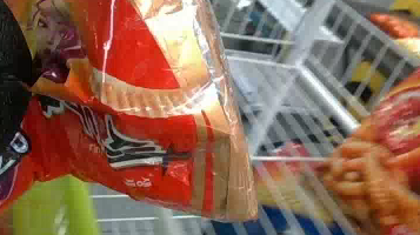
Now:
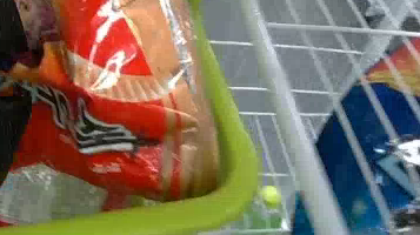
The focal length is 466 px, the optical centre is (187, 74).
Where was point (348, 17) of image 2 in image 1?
hidden
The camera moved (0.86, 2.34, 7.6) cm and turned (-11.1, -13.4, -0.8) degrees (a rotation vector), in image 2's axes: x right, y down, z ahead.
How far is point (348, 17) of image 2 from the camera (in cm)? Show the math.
Match in image 1: hidden, so can't triangulate
Depth by eye ≈ 210.3 cm
